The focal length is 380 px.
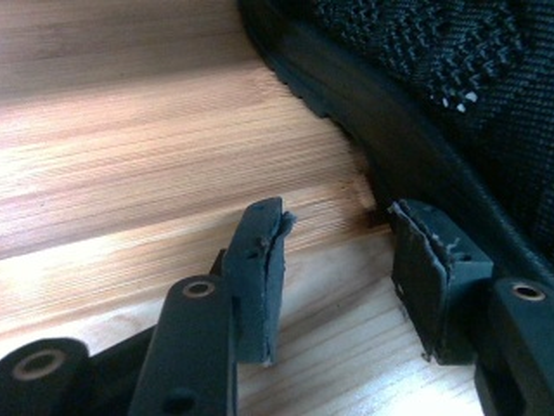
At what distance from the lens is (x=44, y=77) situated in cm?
14.7

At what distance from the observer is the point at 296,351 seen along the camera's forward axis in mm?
111

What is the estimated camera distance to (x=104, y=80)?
0.148 m

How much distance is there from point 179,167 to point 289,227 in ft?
0.187

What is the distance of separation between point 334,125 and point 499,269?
0.088 m

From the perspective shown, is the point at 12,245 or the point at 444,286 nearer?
the point at 444,286

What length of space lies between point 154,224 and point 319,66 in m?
0.070

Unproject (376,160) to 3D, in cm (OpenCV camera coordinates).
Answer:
(2.8, -1.3, 10.2)

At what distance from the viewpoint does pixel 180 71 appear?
0.152 m

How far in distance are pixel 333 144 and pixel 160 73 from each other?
7.4 cm

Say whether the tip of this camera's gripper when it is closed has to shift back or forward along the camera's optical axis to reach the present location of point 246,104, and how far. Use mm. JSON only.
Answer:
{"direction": "forward", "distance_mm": 35}

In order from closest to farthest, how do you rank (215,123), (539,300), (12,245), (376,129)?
(539,300)
(376,129)
(12,245)
(215,123)

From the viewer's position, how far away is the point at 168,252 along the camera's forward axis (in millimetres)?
114

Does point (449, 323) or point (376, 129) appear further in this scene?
point (376, 129)

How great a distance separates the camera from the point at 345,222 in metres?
0.123

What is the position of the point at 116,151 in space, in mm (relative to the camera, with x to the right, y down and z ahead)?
(-55, -20, 134)

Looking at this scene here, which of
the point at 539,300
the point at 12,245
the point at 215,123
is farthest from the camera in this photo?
the point at 215,123

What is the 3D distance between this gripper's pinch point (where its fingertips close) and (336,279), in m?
0.019

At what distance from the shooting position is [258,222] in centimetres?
8.6

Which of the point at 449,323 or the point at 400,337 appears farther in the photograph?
the point at 400,337

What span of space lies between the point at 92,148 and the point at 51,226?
0.099ft

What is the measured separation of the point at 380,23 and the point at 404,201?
4.8 centimetres

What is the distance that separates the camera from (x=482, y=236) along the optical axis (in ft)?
0.240

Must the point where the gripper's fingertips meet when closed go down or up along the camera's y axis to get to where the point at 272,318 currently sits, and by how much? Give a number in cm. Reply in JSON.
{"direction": "down", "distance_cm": 1.7}

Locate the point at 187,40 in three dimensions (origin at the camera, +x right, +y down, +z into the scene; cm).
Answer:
(-3.7, -7.0, 16.0)

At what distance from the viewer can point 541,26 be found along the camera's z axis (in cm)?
6.7

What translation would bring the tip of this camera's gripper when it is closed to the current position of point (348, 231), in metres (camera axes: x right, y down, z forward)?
(0.005, 0.001, 0.012)
